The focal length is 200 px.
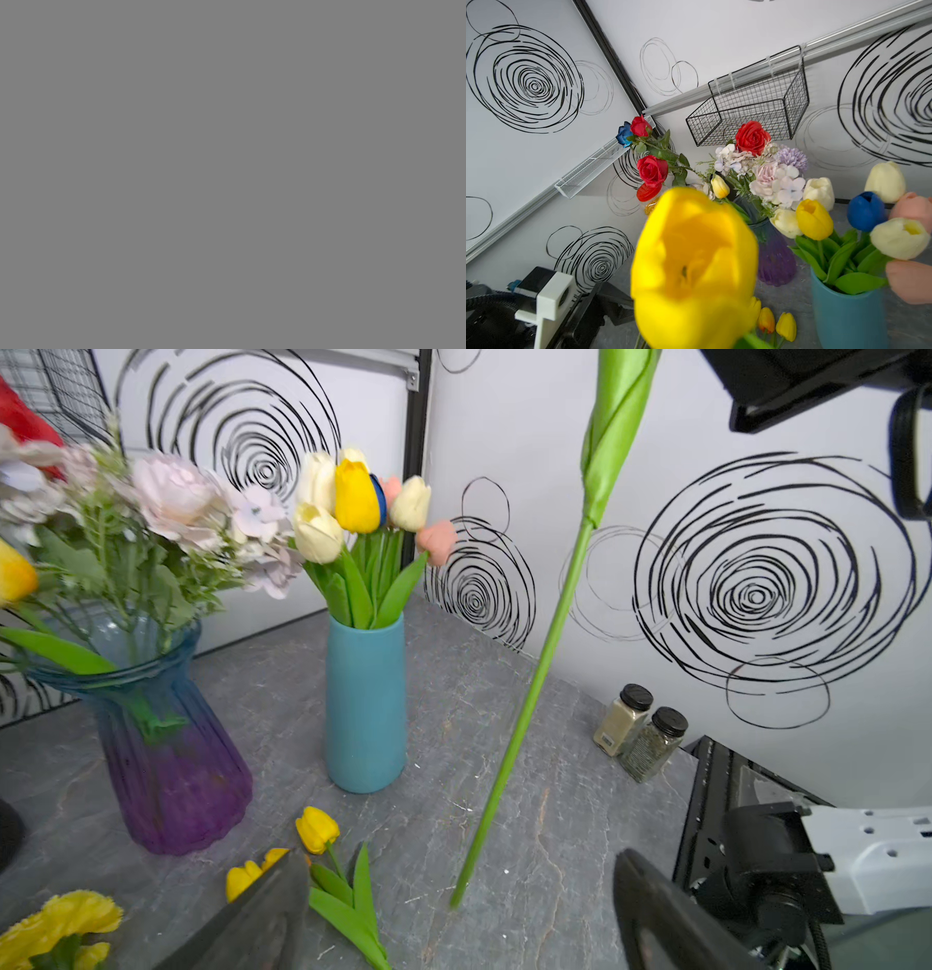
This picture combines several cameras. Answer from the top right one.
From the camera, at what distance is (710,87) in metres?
0.61

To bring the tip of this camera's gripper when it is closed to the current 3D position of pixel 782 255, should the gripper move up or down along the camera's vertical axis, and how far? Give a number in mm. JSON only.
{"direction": "down", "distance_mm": 122}

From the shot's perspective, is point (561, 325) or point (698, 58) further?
point (698, 58)

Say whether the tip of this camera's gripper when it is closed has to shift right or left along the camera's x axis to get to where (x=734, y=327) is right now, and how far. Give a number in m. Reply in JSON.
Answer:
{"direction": "right", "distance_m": 0.021}

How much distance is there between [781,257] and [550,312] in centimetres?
43.5

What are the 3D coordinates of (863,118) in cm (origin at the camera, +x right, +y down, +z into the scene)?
(38.9, -12.6, 49.5)

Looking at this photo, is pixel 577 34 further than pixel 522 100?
Yes

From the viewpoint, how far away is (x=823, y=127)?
1.825 ft

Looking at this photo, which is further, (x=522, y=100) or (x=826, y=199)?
(x=522, y=100)

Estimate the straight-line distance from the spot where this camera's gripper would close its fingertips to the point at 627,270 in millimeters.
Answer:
783

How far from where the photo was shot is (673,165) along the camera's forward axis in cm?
49.0

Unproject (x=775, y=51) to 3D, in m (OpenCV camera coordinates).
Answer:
(0.187, -0.286, 0.497)

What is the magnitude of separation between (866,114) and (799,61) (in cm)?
20.1

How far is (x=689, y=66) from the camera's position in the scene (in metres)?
0.66

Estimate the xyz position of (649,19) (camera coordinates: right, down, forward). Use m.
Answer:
(-0.164, -0.474, 0.627)

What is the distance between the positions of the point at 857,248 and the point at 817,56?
369 millimetres

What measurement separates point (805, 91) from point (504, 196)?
0.91 m

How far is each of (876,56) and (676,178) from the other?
0.47 meters

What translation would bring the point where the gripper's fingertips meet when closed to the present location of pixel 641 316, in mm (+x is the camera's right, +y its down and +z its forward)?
(-19, 8, -11)

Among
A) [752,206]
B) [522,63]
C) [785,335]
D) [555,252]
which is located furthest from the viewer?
[555,252]

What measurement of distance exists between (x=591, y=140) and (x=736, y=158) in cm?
63.7

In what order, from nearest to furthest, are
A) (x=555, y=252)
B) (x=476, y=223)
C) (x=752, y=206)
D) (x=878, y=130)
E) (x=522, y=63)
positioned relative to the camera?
(x=752, y=206), (x=878, y=130), (x=476, y=223), (x=522, y=63), (x=555, y=252)

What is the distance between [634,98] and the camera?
876 millimetres

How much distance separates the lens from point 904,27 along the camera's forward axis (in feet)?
1.23

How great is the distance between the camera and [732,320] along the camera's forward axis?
83 mm

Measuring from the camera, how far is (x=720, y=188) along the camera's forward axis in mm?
399

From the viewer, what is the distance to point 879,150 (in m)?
0.52
